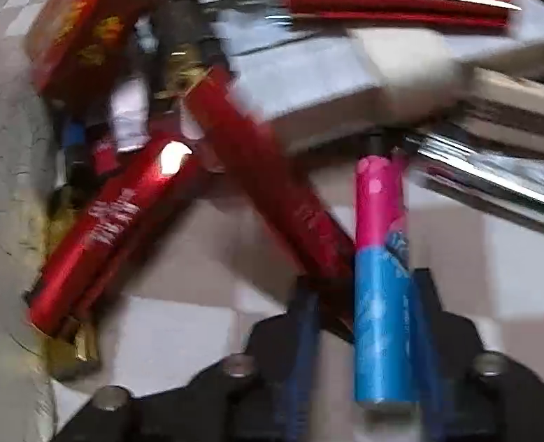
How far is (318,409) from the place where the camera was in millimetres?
109

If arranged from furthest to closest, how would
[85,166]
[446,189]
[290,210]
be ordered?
[85,166]
[446,189]
[290,210]

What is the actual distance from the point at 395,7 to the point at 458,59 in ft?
0.093

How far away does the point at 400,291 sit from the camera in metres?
0.104

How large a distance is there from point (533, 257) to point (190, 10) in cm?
15.3

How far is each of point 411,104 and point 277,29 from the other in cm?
5.6

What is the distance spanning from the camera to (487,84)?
0.357ft

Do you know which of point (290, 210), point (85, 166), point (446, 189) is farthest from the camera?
point (85, 166)

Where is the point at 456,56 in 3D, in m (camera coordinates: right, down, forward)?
(0.055, -0.050, 0.116)

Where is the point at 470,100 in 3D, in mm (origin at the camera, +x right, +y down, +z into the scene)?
(60, -36, 117)

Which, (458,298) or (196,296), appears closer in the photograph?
(458,298)

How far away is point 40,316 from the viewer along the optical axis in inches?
4.79

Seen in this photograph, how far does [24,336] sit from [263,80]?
11.9 cm

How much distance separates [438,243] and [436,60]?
2.20 inches

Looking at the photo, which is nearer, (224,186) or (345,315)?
(345,315)

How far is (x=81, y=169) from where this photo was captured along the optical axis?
0.147 metres

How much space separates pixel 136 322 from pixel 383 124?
10.4 cm

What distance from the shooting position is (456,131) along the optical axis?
0.413 feet

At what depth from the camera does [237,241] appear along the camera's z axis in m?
0.141

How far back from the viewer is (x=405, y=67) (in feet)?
0.387

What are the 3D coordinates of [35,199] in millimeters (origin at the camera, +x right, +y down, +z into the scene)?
(-97, -6, 156)

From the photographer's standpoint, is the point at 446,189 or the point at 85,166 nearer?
the point at 446,189

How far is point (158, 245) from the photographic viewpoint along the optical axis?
0.147 m
